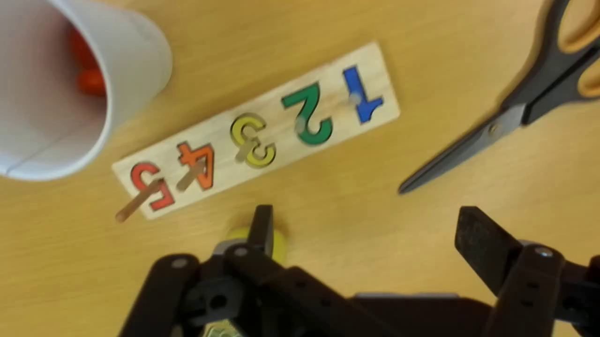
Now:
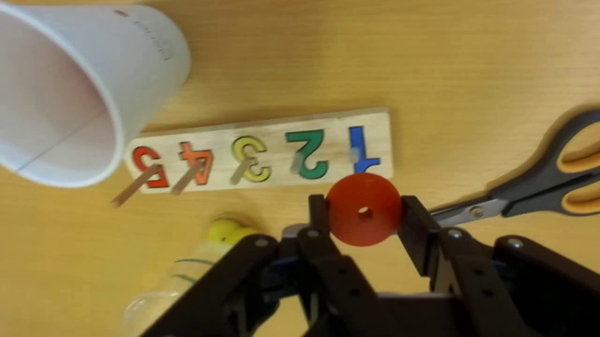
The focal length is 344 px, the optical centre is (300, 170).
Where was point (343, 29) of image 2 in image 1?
out of view
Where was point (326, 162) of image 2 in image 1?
[329, 118]
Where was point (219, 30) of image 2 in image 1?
[189, 12]
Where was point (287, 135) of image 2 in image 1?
[282, 100]
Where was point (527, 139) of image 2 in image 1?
[521, 32]
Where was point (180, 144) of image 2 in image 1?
[177, 147]
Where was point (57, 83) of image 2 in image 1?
[36, 96]
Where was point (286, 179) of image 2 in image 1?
[293, 153]
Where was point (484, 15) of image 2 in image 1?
out of view
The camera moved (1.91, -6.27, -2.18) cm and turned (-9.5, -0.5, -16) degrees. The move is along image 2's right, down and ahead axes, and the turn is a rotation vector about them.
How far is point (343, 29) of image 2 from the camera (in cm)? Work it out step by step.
In image 1: out of view, so can't triangulate
Depth ≈ 21.6 cm
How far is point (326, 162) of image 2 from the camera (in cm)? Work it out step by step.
In image 1: (329, 118)
Lens distortion: small
With the camera's turn undone = (329, 118) rotated by (9.5, 0.5, 16) degrees = (355, 69)
Disparity in y = 69 - 162 = -93 px
Pixels from centre = 69 - 170 = -101 px
Depth = (focal length · move down - pixels from centre · move ahead) / disparity = (344 · (-6.27) - (-101) · (-2.18)) / (-93) = (-2156.88 - 220.18) / (-93) = -2377.06 / (-93) = 25.6 cm
